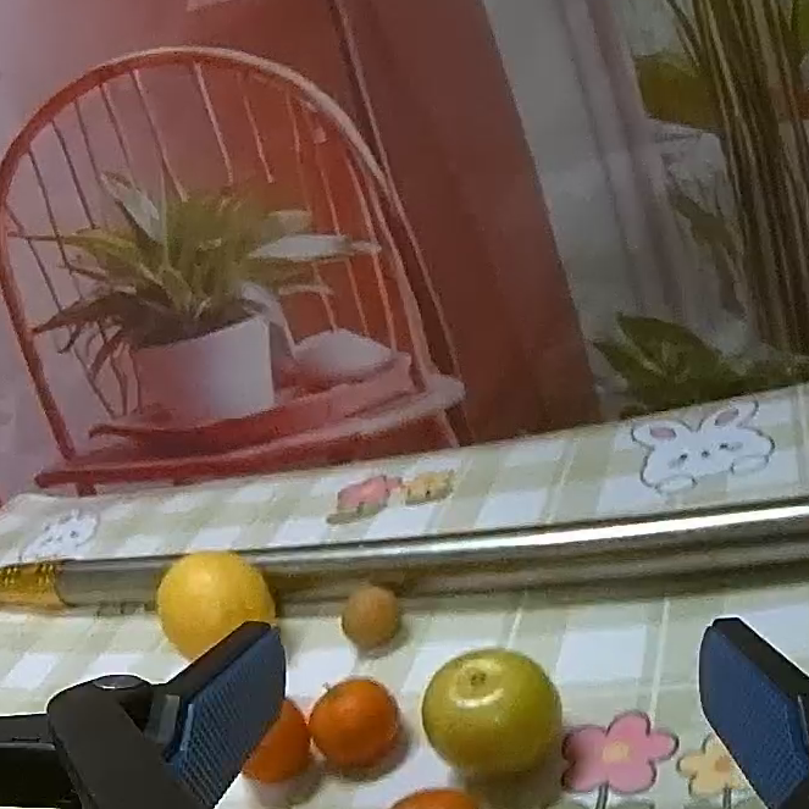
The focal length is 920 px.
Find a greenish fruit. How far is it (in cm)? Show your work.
Position in the image: (491, 714)
Endpoints: (428, 742), (557, 689)
Size in the image = √((557 - 428)² + (742 - 689)²) = 139 px
Physical size ≈ 4.6 cm
Depth = focal length × physical size / size in the image = 920 × 4.6 / 139 = 30.4 cm
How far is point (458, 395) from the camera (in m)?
0.770
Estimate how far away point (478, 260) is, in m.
0.711
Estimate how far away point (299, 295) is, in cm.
74.5
